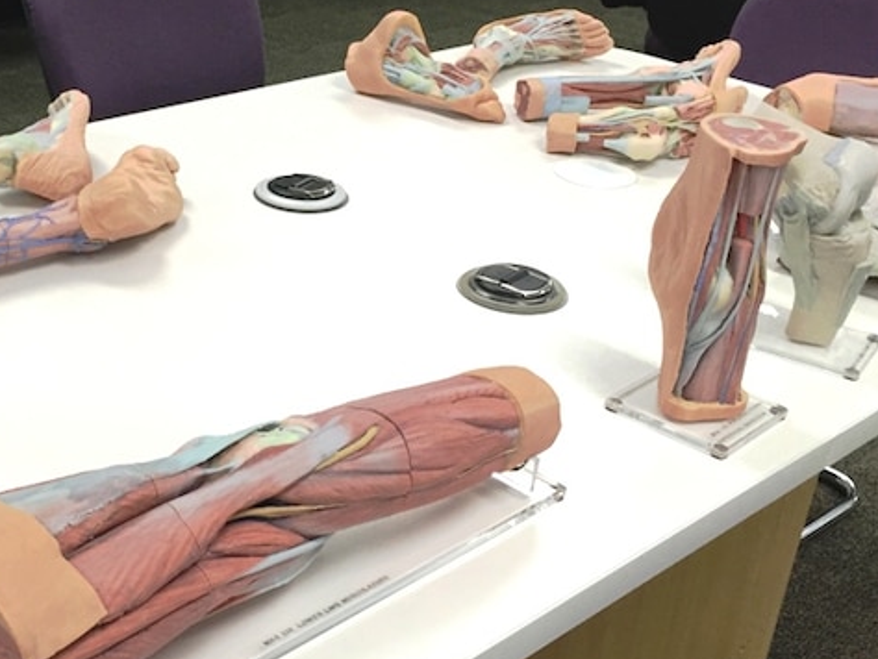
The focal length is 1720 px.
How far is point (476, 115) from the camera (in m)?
2.01
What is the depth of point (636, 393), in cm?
146.7
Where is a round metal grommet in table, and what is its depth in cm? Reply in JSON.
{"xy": [514, 289], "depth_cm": 159.6}
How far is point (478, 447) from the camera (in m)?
1.29
